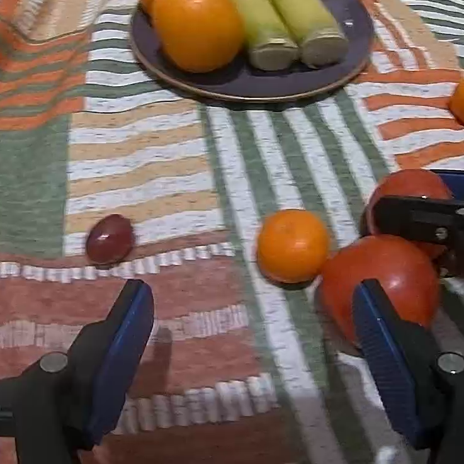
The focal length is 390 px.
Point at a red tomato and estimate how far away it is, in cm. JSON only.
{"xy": [405, 274], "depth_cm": 13.9}
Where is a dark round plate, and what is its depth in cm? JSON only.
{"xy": [234, 83], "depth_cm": 25.8}
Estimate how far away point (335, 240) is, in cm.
19.1
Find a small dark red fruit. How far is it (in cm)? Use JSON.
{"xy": [112, 237], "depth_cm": 17.4}
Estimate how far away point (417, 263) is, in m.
0.14
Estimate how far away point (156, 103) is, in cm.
24.2
